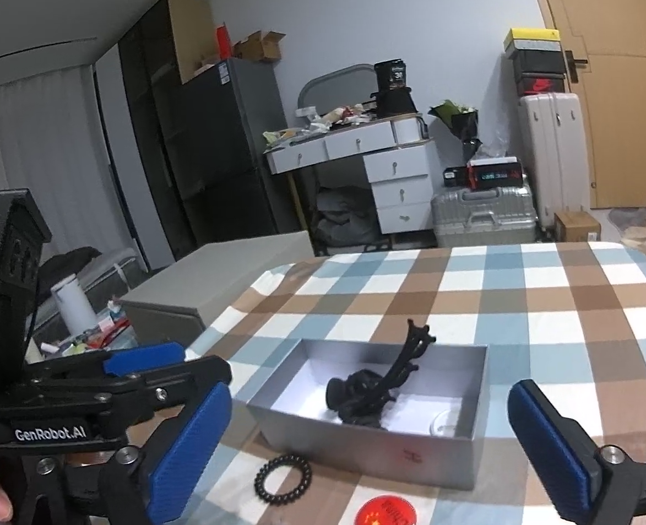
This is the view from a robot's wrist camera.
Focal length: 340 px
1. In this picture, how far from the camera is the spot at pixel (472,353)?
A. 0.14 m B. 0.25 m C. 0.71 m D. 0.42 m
B. 0.25 m
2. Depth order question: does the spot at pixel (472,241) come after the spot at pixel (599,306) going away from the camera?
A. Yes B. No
A. Yes
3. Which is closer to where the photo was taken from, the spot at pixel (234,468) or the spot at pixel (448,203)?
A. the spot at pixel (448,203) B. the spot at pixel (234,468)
B. the spot at pixel (234,468)
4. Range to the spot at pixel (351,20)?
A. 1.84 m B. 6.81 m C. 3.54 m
A. 1.84 m
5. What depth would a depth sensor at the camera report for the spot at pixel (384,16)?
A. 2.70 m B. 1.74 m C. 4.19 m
B. 1.74 m
